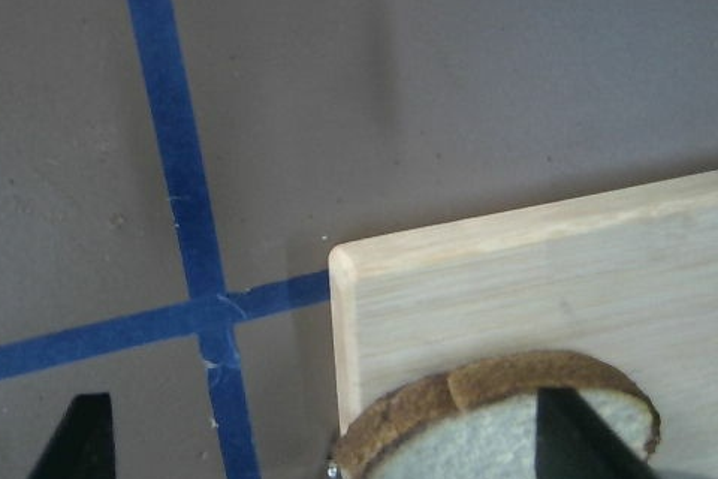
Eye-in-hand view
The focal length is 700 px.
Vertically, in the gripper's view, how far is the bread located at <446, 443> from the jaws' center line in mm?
down 20
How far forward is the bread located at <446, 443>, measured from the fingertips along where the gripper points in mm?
18
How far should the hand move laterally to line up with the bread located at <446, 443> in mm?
right 34
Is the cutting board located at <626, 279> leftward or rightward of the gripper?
right
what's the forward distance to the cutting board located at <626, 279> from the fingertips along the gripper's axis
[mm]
35
